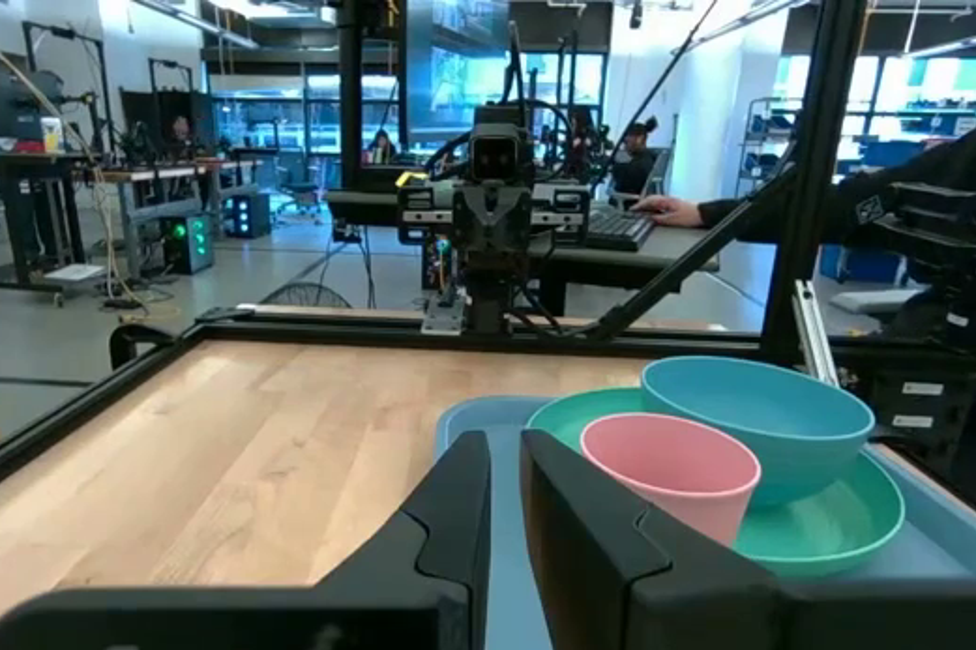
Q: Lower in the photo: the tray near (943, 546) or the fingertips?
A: In the photo, the tray near (943, 546) appears lower than the fingertips.
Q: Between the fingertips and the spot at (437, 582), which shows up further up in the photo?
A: In the photo, the fingertips appear further up.
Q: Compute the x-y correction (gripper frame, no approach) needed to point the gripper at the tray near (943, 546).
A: Correction is 31.3 centimeters to the right and 20.0 centimeters down.
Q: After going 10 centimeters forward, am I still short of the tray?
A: yep
